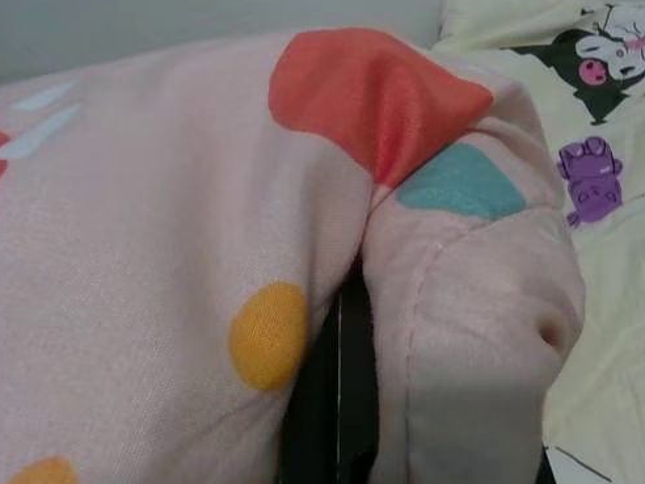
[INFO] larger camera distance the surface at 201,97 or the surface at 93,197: The surface at 201,97
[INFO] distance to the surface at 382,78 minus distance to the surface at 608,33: -60.4 cm
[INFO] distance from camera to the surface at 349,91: 9.8 cm
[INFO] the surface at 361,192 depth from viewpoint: 9.3 cm
